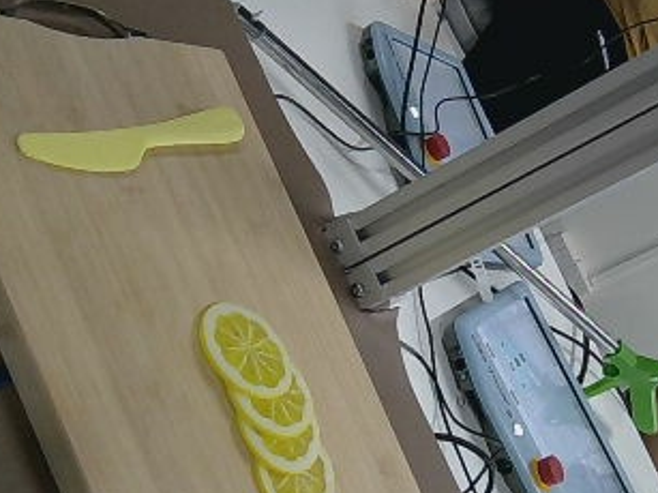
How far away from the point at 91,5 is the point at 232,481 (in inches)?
11.49

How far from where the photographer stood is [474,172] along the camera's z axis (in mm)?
620

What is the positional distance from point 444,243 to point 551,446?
45.5 centimetres

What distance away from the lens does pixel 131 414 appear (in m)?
0.458

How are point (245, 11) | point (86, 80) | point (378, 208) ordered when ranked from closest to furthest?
point (86, 80) → point (378, 208) → point (245, 11)

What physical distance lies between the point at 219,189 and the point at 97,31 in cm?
11.1

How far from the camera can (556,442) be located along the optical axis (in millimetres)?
1015

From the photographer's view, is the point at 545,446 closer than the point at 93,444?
No

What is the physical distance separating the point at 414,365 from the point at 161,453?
482 mm

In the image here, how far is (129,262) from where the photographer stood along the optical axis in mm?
501

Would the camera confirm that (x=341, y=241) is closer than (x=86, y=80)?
No

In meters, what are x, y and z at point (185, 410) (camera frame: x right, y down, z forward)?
(-0.068, 0.079, 0.485)

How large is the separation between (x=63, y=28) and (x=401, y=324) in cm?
46.4

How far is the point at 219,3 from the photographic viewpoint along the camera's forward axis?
71.6 cm

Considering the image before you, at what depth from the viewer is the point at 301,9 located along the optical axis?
105.7 centimetres

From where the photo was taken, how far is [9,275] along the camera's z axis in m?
0.443

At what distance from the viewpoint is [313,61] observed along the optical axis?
1027 mm

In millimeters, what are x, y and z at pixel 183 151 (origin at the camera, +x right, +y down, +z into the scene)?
(-81, -53, 576)

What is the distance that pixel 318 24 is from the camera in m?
1.074

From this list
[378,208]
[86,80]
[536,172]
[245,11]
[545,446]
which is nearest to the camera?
[86,80]

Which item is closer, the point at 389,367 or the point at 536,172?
the point at 536,172

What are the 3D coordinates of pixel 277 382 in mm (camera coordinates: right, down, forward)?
(-27, 72, 529)

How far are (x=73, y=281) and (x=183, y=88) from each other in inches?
6.89
